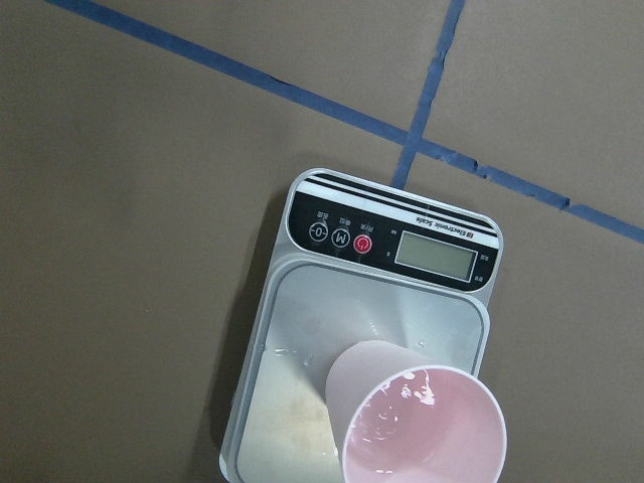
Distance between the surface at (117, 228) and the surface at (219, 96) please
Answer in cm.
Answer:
About 10.3 centimetres.
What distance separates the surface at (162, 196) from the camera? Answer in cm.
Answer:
The camera is 28.8 centimetres from the surface at (162, 196).
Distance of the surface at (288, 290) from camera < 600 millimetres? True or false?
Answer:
True.
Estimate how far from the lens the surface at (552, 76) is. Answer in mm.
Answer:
I'd say 334 millimetres.
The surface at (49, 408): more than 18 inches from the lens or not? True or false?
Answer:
False.
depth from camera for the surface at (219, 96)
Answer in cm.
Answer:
I'd estimate 29.0 centimetres.
